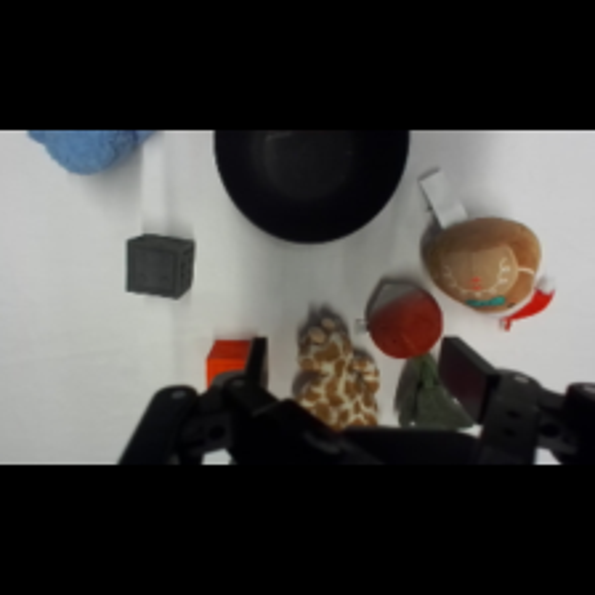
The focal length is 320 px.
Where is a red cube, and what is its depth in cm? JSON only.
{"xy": [232, 359], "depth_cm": 36.3}
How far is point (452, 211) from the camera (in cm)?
34.0
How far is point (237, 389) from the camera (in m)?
0.105
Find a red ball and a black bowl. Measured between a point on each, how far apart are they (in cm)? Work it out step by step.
Red ball: pixel (402, 317), depth ≈ 33.2 cm
Black bowl: pixel (312, 179), depth ≈ 35.5 cm
Difference across the image ≈ 17.8 cm
Depth difference = 35.5 - 33.2 = 2.3 cm
Total distance = √(difference across the image² + depth difference²) = √(17.8² + 2.3²) = 17.9 cm
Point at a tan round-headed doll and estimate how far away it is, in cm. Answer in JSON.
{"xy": [482, 261], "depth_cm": 30.5}
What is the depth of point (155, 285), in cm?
33.8
